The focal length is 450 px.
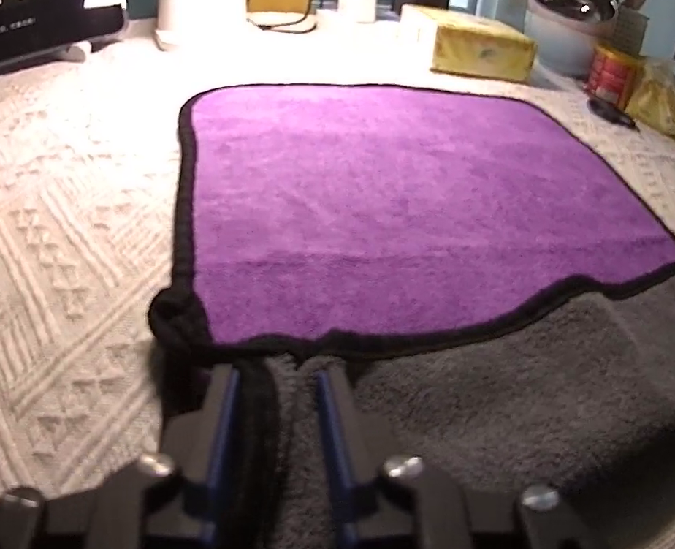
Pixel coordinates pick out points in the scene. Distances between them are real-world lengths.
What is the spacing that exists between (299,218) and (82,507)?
0.149m

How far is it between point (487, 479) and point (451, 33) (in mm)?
379

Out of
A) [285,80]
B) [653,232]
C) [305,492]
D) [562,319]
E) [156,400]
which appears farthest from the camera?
[285,80]

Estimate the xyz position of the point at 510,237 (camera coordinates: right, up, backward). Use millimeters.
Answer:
(84, 18, -205)

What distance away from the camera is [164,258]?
0.558 ft

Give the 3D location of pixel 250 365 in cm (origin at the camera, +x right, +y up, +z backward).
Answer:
(-2.5, -2.6, -12.7)

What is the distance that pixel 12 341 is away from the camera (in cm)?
12.8

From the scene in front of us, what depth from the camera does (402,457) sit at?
3.18 inches

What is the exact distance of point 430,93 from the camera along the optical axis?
1.082 ft

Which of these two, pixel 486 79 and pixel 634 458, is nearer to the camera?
pixel 634 458

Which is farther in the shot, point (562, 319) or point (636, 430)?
point (562, 319)

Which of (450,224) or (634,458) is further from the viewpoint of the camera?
(450,224)

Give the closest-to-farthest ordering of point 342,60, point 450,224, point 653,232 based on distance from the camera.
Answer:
point 450,224, point 653,232, point 342,60

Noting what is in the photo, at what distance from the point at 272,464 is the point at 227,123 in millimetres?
209

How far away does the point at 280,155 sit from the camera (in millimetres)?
230

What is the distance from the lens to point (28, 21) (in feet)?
0.993

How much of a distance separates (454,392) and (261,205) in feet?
0.383

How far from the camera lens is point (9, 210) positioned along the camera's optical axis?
176 mm

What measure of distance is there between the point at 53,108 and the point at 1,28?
16.2cm

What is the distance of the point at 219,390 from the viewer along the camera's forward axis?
3.82 inches

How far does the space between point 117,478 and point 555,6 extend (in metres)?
0.618

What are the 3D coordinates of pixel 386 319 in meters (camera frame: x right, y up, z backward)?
(0.018, -0.016, -0.158)

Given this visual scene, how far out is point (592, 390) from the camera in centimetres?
12.3
